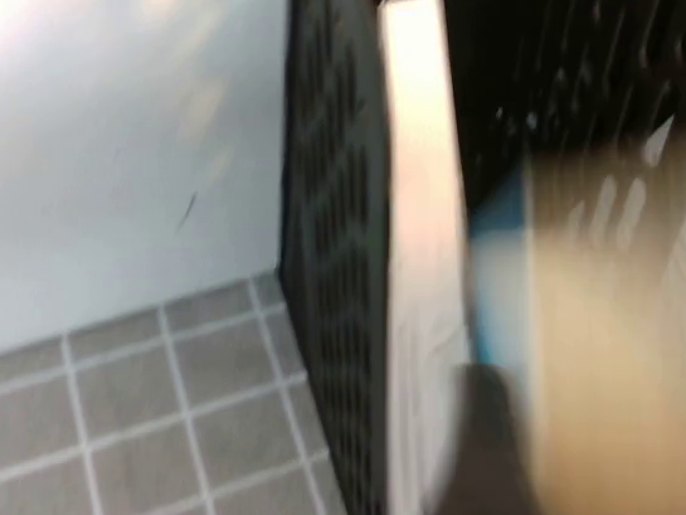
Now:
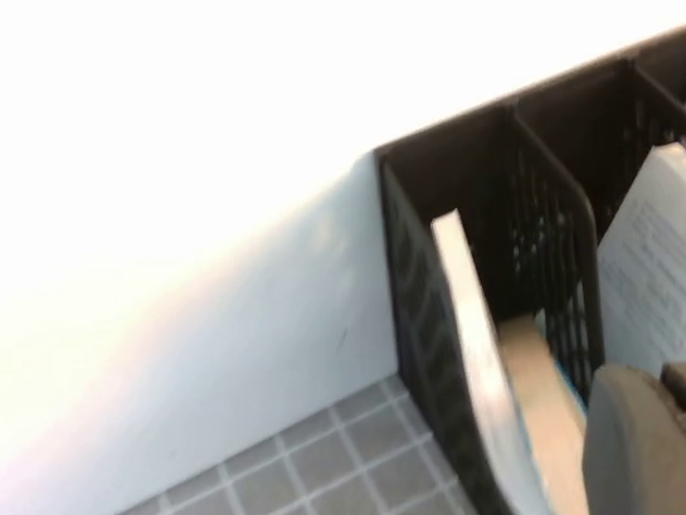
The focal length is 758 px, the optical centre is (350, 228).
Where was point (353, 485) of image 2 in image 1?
[166, 437]
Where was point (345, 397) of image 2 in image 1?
[188, 296]
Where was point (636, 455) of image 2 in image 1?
on the gripper
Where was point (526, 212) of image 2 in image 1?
[565, 36]
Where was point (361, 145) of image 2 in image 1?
out of view
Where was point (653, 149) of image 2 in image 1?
out of view
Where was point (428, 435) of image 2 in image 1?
[300, 376]
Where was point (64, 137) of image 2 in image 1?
out of view
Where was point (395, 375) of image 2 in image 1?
[272, 274]
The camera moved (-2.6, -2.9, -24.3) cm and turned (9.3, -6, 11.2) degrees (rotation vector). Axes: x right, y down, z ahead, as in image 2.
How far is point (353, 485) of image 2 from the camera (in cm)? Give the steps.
Same point in image 1: (166, 437)
Lens distortion: small
Corrected for the turn = (166, 437) rotated by (-9.3, 6, -11.2) degrees = (297, 598)
Disparity in y = 598 - 485 = 113 px
Pixels from centre = 598 - 228 = 370 px
Depth = (focal length * move down - pixels from centre * move ahead) / disparity = (758 * (-2.9) - 370 * (-24.3)) / 113 = (-2198.2 - (-8991)) / 113 = 6792.8 / 113 = 60.1 cm
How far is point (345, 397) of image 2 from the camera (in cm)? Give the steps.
Same point in image 1: (188, 296)
Lens distortion: small
Corrected for the turn = (188, 296) rotated by (-9.3, 6, -11.2) degrees = (294, 443)
Disparity in x = 294 - 345 = -51 px
Pixels from centre = 294 - 350 = -56 px
Depth = (focal length * move right - pixels from centre * move ahead) / disparity = (758 * (-2.6) - (-56) * (-24.3)) / (-51) = (-1970.8 - 1360.8) / (-51) = -3331.6 / (-51) = 65.3 cm
